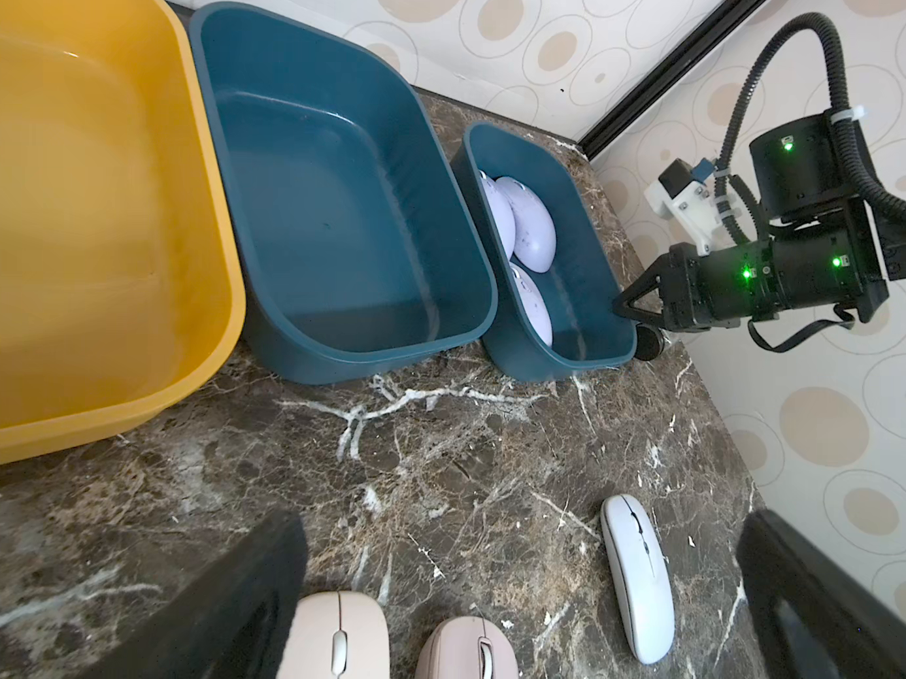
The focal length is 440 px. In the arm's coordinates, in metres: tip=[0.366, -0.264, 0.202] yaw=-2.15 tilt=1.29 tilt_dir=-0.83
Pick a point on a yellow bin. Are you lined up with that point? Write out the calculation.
Yellow bin: pixel (73, 296)
Spot straight below the gripper: (253, 625)
Offset right in the picture ≈ -0.126 m
Offset up in the picture ≈ 0.112 m
Picture right, in the arm's axes = (cos(yaw), sin(yaw)) = (cos(-2.15), sin(-2.15)) = (-0.547, -0.837)
Picture up, in the arm's axes = (-sin(yaw), cos(yaw)) = (0.837, -0.547)
Move = offset right × picture right + offset up × picture up = -0.126 × (-0.547, -0.837) + 0.112 × (0.837, -0.547) = (0.163, 0.044) m
Goal = tip + move = (0.366, -0.264) + (0.163, 0.044) = (0.529, -0.220) m
Distance to move = √(0.163² + 0.044²) = 0.169 m
Lined up (within 0.02 m)? 0.169 ≥ 0.02, so no
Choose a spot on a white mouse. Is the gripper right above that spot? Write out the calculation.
White mouse: pixel (639, 571)
Spot straight below the gripper: (253, 625)
Offset right in the picture ≈ 0.266 m
Offset up in the picture ≈ 0.047 m
Picture right, in the arm's axes = (cos(yaw), sin(yaw)) = (cos(-2.15), sin(-2.15)) = (-0.547, -0.837)
Picture up, in the arm's axes = (-sin(yaw), cos(yaw)) = (0.837, -0.547)
Move = offset right × picture right + offset up × picture up = 0.266 × (-0.547, -0.837) + 0.047 × (0.837, -0.547) = (-0.106, -0.248) m
Goal = tip + move = (0.366, -0.264) + (-0.106, -0.248) = (0.260, -0.512) m
Distance to move = √((-0.106)² + (-0.248)²) = 0.270 m
Lined up (within 0.02 m)? 0.270 ≥ 0.02, so no
